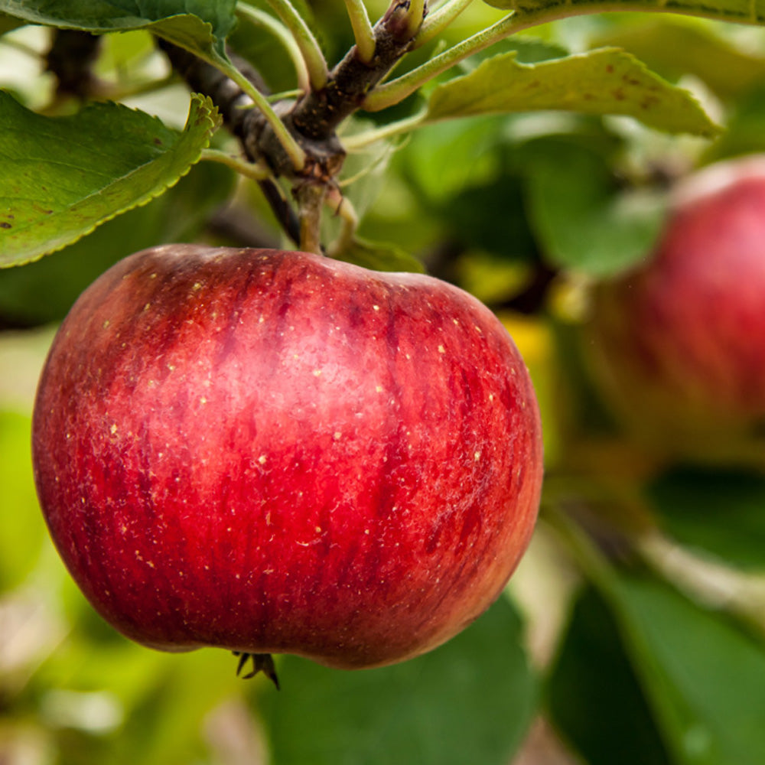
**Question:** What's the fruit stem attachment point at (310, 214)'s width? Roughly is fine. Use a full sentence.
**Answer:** A gripper closing on the fruit stem attachment point at (310, 214) needs an opening of about 4 mm.

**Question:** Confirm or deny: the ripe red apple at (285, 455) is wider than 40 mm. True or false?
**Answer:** true

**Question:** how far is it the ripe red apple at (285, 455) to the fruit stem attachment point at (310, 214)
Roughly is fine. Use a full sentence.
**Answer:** A straight line from the ripe red apple at (285, 455) to the fruit stem attachment point at (310, 214) would be 47 mm long.

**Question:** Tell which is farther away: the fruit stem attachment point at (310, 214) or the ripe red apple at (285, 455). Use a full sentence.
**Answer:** Of the fruit stem attachment point at (310, 214) and the ripe red apple at (285, 455), the camera is farther from the fruit stem attachment point.

